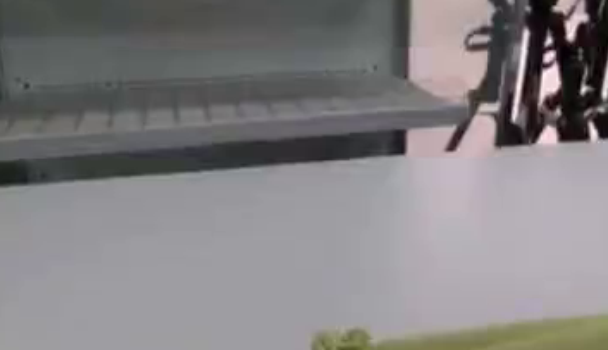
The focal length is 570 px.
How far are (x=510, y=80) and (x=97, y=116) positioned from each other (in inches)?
28.92

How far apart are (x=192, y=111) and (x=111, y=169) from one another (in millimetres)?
320

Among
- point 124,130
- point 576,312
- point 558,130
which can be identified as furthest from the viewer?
point 558,130

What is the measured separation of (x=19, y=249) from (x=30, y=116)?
2.382 ft

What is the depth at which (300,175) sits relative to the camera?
0.56 m

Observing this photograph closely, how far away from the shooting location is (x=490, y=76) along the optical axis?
141.2 cm

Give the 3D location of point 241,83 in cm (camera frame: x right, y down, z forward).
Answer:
(-13.8, -19.9, 128.8)

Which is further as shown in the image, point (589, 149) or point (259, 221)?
point (589, 149)

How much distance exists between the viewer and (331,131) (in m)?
1.05

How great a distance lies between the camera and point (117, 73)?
49.85 inches

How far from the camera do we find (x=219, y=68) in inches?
52.00

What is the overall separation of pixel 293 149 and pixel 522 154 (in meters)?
0.81

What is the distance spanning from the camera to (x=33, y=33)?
1.21 m

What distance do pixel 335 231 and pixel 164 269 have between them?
13.2 centimetres

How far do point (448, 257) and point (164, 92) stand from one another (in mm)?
935

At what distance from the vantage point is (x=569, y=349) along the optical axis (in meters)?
0.23

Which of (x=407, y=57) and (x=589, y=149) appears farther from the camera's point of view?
(x=407, y=57)

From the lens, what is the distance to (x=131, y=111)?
1089 millimetres

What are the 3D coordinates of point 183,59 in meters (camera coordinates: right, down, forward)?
(-0.268, -0.254, 1.294)

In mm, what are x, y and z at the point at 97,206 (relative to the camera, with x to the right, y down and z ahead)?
(-177, 27, 484)

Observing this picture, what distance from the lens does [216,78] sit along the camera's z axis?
132.1 centimetres

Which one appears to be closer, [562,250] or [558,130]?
[562,250]

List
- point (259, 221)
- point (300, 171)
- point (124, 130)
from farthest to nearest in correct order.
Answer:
point (124, 130) > point (300, 171) > point (259, 221)
